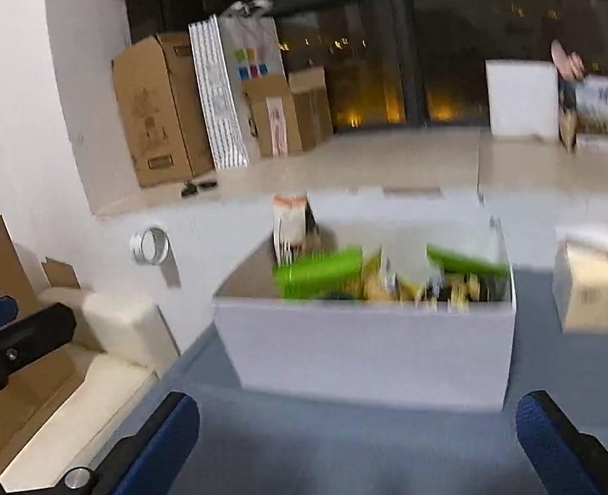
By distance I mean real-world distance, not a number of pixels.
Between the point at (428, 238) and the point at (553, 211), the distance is eight inches.
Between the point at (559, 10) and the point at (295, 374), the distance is forty-two inches.
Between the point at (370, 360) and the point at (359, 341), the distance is one inch.
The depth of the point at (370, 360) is thirteen inches.
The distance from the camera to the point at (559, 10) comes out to twenty-seven inches.
